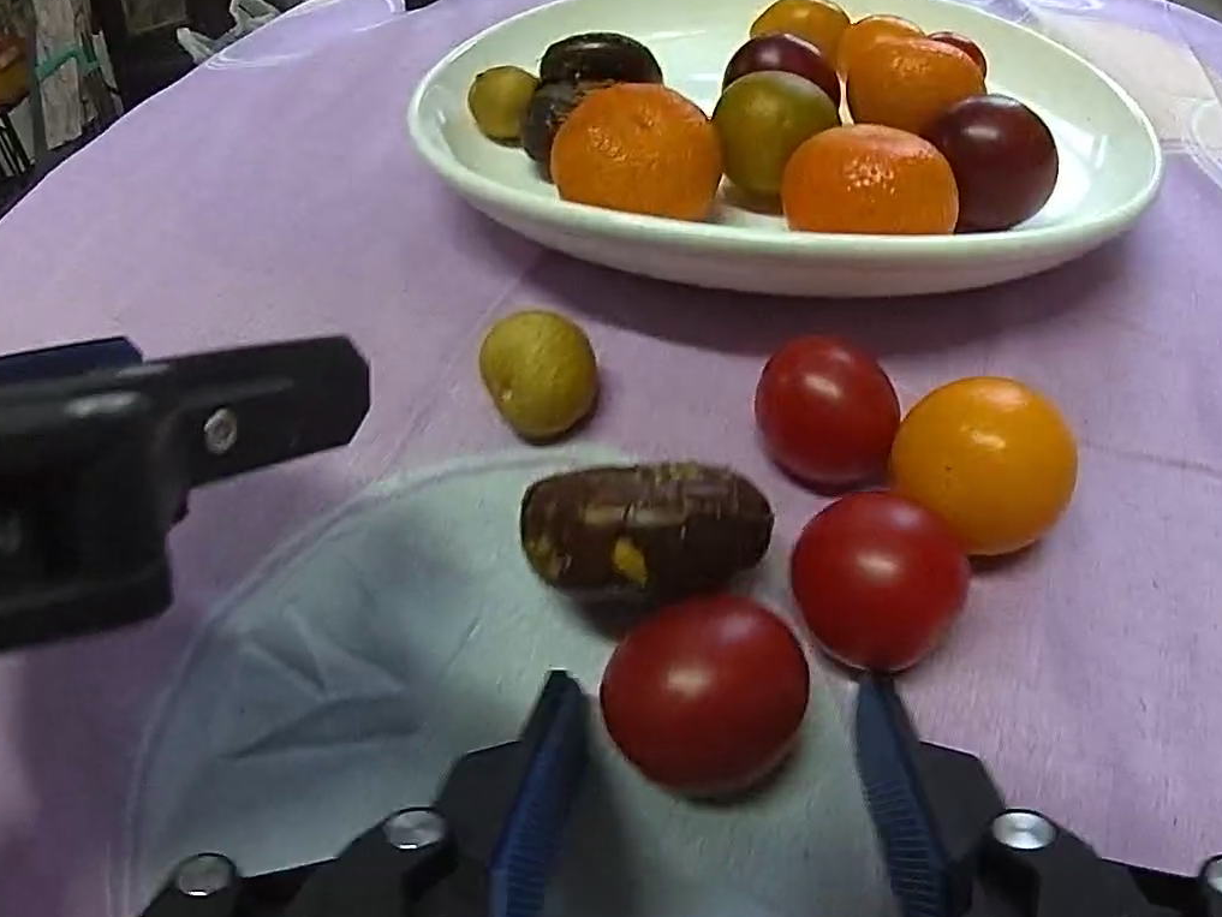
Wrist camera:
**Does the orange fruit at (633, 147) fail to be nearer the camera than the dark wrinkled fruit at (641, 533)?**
Yes

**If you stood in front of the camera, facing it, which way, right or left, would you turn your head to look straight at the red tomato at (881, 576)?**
Left

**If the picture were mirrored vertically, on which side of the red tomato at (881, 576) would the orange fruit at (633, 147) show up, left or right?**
Left

